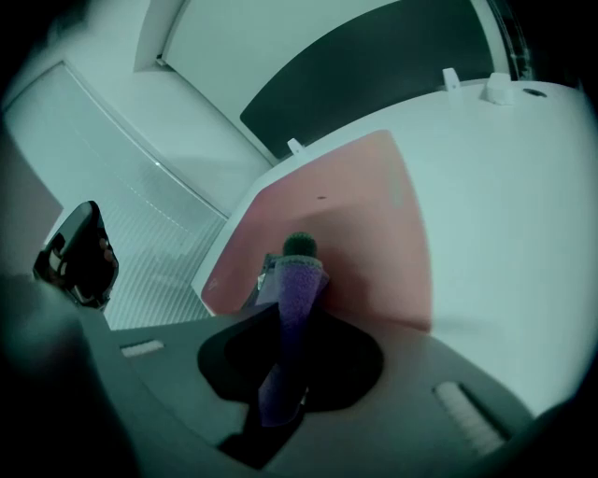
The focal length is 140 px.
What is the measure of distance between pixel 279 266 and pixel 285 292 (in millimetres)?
18

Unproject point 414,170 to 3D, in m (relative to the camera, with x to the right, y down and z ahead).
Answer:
(0.142, -0.081, 0.135)

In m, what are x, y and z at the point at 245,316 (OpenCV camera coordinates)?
(-0.030, 0.047, 0.073)

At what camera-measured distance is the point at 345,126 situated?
37.4 cm

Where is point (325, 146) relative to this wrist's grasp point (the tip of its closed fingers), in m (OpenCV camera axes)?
(0.088, -0.316, 0.260)

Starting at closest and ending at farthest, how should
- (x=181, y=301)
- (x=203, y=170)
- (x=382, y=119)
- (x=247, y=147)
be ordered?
1. (x=382, y=119)
2. (x=181, y=301)
3. (x=203, y=170)
4. (x=247, y=147)

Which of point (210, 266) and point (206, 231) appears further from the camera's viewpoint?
point (206, 231)

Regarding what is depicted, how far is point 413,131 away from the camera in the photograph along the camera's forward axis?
6.74 inches

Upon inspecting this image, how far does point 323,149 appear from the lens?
0.36 metres

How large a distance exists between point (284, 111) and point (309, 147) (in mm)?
152

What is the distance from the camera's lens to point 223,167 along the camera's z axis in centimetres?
62.6

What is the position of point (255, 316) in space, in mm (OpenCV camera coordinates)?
(-25, 47, 76)

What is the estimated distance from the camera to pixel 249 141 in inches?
29.01

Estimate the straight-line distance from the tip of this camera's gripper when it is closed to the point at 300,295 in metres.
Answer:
0.03

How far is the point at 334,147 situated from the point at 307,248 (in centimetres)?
33.6

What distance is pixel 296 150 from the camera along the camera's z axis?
488 millimetres

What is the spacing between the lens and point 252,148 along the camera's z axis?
75.2 cm

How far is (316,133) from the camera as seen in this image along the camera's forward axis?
42.6 cm

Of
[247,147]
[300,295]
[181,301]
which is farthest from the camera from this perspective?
[247,147]

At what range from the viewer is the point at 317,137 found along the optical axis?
0.44m

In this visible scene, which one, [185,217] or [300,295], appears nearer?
[300,295]

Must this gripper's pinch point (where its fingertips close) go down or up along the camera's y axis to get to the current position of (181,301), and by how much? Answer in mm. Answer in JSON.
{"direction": "down", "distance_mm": 222}

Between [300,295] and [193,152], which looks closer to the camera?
[300,295]

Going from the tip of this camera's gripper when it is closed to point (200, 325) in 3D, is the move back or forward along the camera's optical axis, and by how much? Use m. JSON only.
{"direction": "back", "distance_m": 0.050}

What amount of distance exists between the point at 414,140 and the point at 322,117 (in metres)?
0.33

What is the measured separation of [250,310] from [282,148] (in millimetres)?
578

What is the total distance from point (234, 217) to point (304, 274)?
540 mm
